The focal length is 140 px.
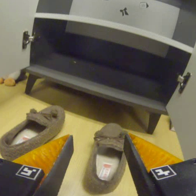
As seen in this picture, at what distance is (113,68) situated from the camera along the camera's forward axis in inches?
21.32

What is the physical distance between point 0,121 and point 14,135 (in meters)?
0.119

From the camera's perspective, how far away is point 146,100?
362mm

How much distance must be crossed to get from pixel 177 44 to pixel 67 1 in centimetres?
50.8

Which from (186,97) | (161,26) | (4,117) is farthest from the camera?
(161,26)

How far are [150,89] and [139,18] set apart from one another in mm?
360

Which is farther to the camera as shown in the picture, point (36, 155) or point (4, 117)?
point (4, 117)

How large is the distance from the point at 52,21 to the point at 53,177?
0.524 meters

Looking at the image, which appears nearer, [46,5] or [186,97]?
[186,97]

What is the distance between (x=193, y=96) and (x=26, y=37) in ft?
1.517

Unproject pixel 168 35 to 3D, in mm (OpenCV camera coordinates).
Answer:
(317, -306, 467)

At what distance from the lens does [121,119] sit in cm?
44.9

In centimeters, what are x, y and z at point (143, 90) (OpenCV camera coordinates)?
(14.8, -2.5, 41.3)

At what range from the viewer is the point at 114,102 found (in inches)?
20.58

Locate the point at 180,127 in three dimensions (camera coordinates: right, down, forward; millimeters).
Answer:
(176, 77, 240)

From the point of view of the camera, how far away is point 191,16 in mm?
275

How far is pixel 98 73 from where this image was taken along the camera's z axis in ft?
1.521

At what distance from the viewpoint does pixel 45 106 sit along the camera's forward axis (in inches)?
16.47

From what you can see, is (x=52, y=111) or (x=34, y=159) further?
(x=52, y=111)

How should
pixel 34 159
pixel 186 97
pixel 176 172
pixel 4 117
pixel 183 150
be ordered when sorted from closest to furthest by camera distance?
pixel 176 172, pixel 34 159, pixel 183 150, pixel 186 97, pixel 4 117

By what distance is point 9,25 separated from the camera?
0.747 feet

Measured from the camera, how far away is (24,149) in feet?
0.686

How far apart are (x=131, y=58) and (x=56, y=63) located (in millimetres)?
323
